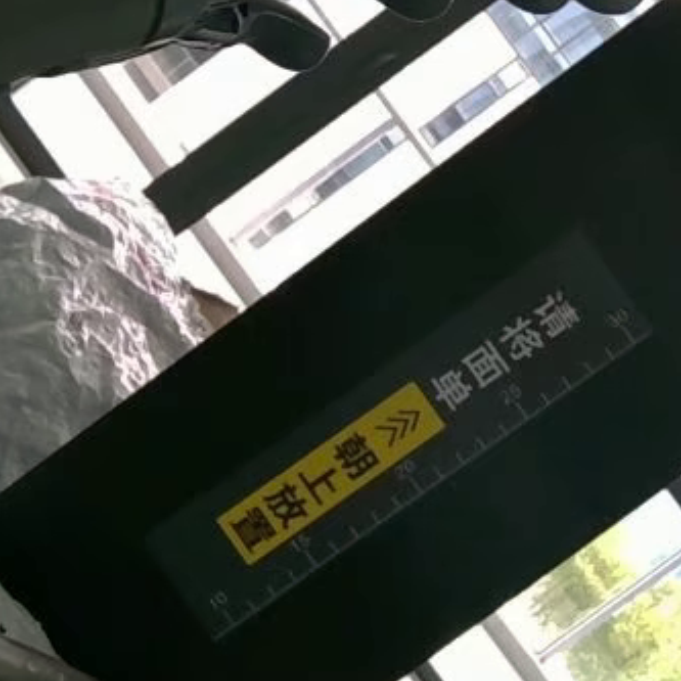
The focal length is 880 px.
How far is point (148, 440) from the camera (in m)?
0.294
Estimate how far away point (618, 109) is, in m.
0.287
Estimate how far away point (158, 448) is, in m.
0.294
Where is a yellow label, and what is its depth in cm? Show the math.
Location: (383, 436)
Opposite edges: (233, 543), (431, 404)
Span in the image = √((431 − 233)² + (543 − 404)²) = 242 px
Actual span ≈ 8.0 cm
Distance = focal length × actual span / span in the image = 880 × 8.0 / 242 = 29.1 cm
